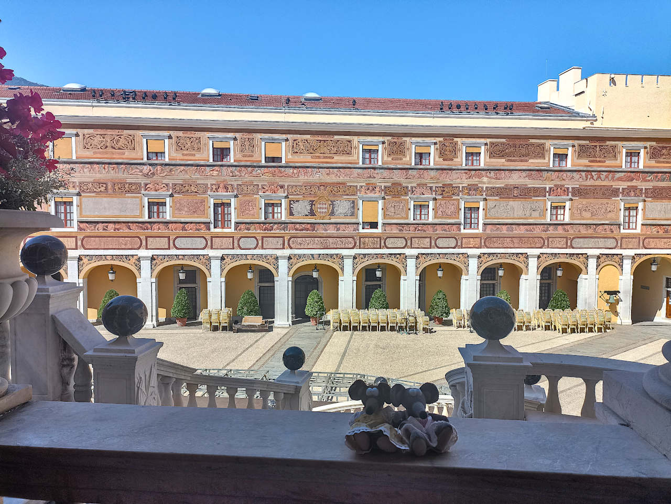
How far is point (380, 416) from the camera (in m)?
1.39
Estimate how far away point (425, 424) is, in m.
1.37
